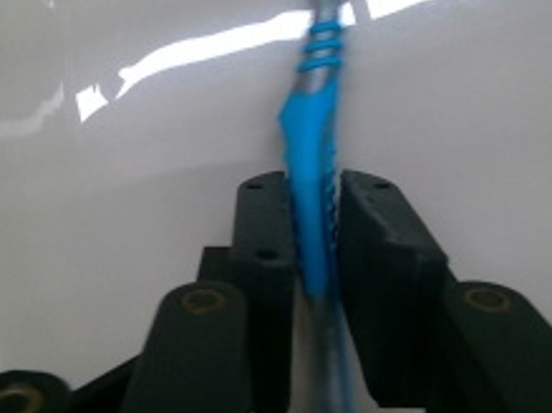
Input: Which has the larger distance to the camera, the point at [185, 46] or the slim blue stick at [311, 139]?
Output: The point at [185, 46] is the more distant one.
